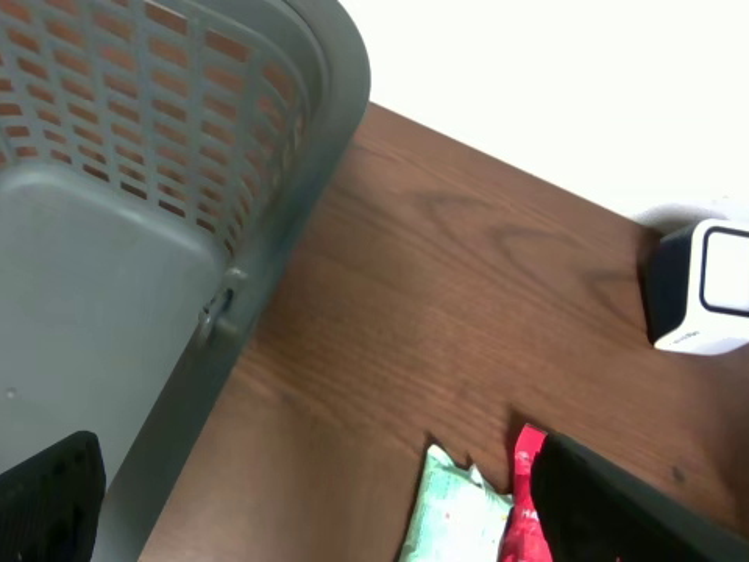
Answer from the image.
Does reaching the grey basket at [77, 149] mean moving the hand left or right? The answer is left.
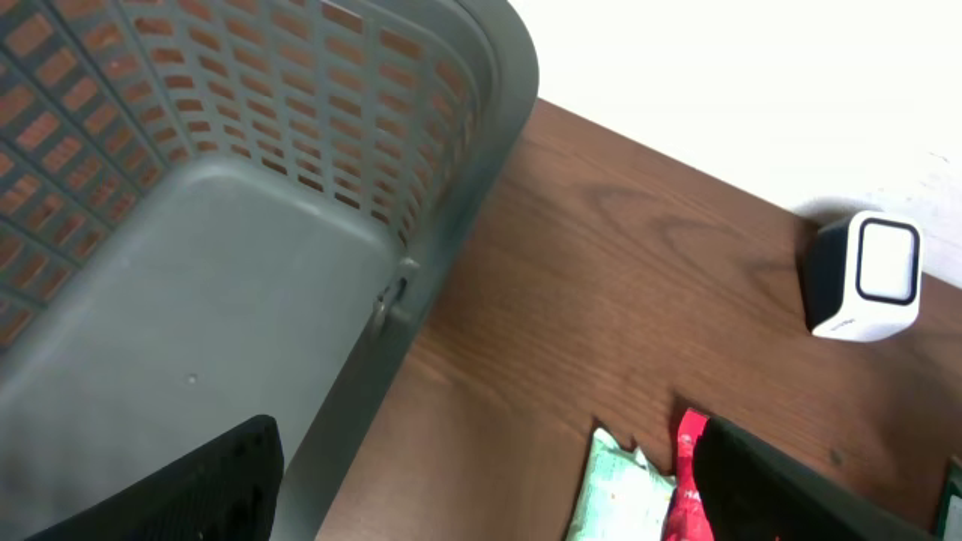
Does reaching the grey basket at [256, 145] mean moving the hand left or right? The answer is left.
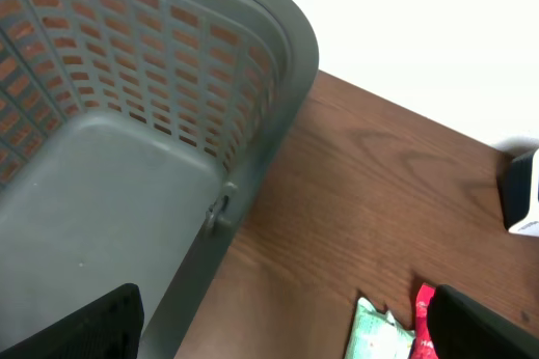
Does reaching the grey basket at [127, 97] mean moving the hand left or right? The answer is left.
